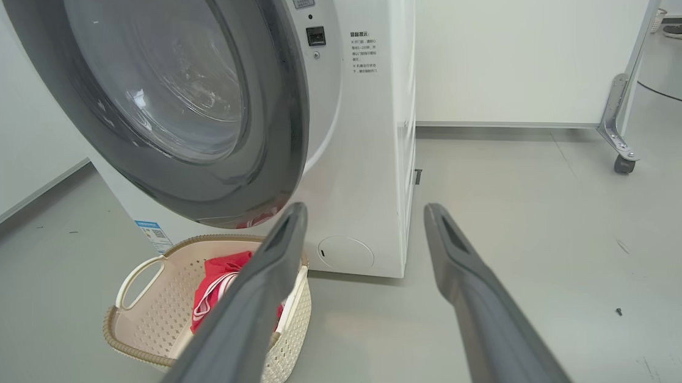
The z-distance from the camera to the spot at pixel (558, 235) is 0.67 metres.
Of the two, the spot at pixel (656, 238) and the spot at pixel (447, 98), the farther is the spot at pixel (447, 98).
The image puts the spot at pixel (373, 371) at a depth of 0.49 metres.
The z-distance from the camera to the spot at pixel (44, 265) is 0.83 metres.
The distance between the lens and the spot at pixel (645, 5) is 0.70 metres.
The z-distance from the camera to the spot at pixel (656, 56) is 1.62 metres.
